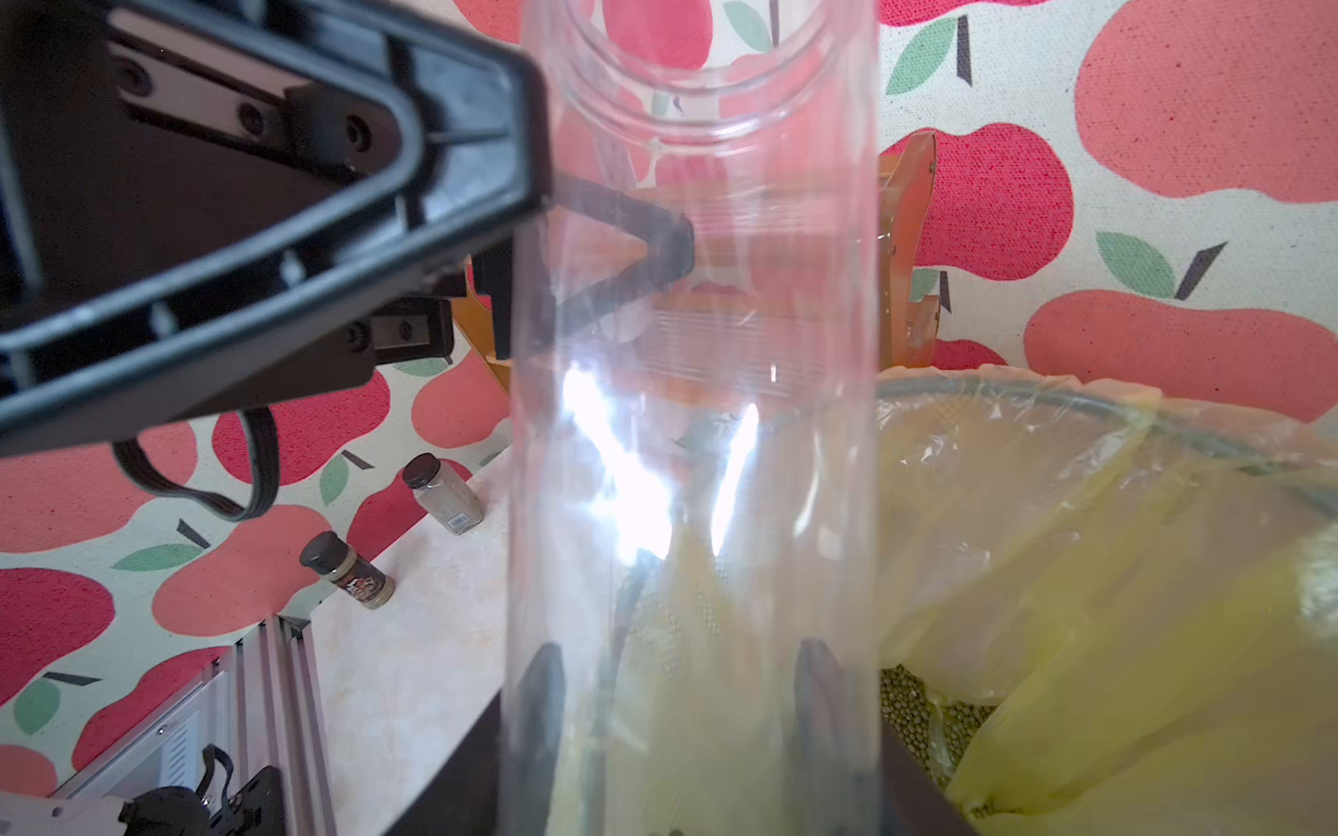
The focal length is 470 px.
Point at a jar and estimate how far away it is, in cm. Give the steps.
Location: (443, 494)
Opposite edges: (413, 459), (471, 527)
Span in the image = sqrt((471 - 413)^2 + (527 - 459)^2) = 89 px
Physical span: about 11.0 cm
Depth = focal length * physical span / span in the image = 470 * 11.0 / 89 = 58.1 cm
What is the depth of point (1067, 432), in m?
0.17
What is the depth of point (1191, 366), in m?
0.39
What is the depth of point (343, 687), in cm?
52.1
